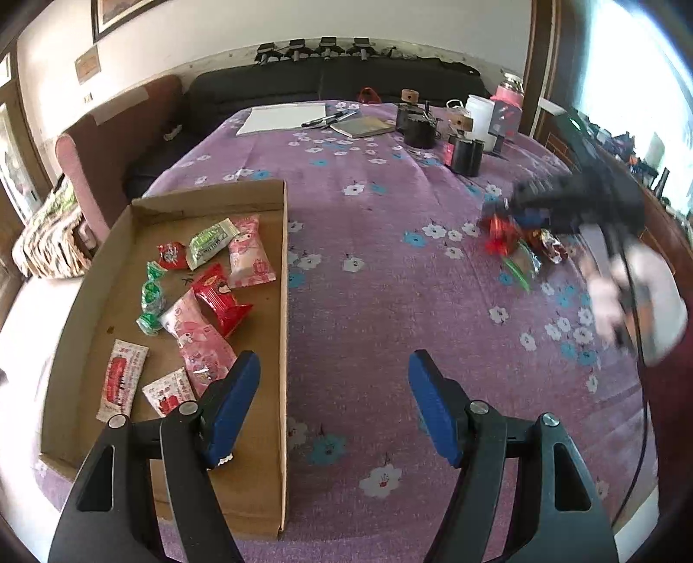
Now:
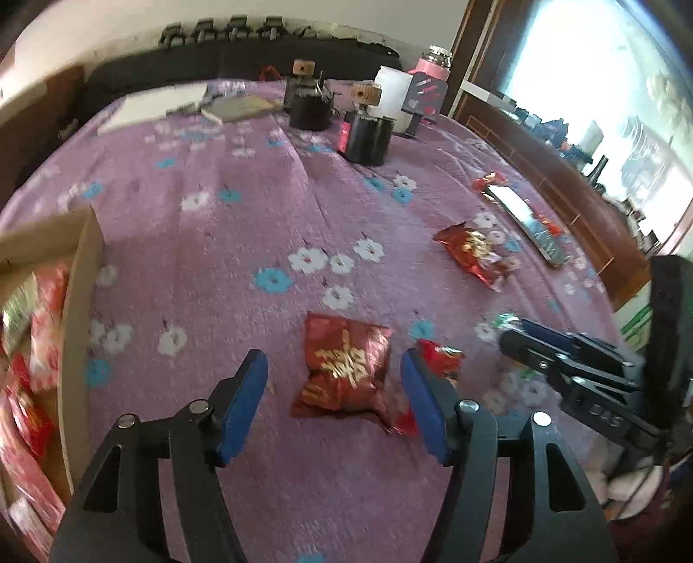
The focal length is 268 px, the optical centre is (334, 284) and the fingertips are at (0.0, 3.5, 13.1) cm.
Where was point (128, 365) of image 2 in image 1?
[320, 275]
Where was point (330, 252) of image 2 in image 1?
[447, 228]
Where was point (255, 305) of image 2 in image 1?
[405, 251]
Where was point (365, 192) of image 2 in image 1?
[466, 195]
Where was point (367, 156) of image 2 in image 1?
[467, 170]
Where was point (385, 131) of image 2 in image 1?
[478, 150]
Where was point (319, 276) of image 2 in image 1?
[442, 240]
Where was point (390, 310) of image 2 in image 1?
[486, 264]
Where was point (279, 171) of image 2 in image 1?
[408, 176]
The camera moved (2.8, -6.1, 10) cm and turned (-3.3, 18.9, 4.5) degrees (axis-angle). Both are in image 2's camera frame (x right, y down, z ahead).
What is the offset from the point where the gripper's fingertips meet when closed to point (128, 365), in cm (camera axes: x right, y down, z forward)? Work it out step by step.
Match in image 1: (320, 275)
Lens distortion: too large to triangulate
Depth ≈ 11.1 cm
Right of the camera ≈ -11.4 cm
Down from the camera ≈ 4.5 cm
Offset = (right, down, depth) − fingertips = (-11.4, 4.5, 11.1) − (0.0, 3.5, 13.1) = (-11.4, 1.0, -2.0) cm
Between the fingers? no
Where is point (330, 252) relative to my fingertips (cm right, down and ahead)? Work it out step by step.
Match in image 1: (447, 228)
Lens distortion: too large to triangulate
Depth ≈ 19.3 cm
Right of the camera = (x − centre x) × depth / focal length = (330 − 334) × 19.3 / 268 = -0.3 cm
Down from the camera = (y − centre y) × depth / focal length = (252 − 284) × 19.3 / 268 = -2.3 cm
Offset = (right, down, depth) − fingertips = (-0.3, -2.3, 19.3) − (0.0, 3.5, 13.1) = (-0.3, -5.8, 6.2) cm
Between the fingers? no
